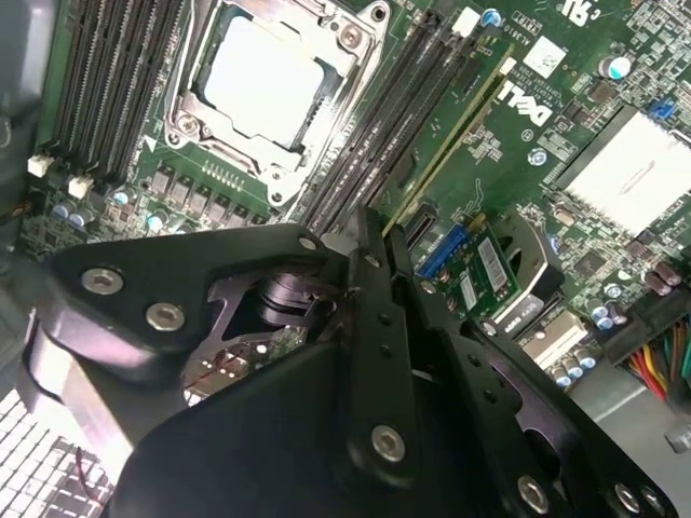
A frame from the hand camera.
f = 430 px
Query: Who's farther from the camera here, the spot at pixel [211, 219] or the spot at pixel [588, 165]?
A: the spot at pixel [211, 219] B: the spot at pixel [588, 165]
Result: A
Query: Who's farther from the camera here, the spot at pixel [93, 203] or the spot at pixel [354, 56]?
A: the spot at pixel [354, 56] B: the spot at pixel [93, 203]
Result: B
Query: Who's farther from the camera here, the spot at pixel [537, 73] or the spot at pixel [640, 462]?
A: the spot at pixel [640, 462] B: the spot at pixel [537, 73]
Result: A
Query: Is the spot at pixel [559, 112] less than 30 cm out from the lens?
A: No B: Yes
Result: B
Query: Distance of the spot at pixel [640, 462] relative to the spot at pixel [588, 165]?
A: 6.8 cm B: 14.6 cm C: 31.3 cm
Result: B
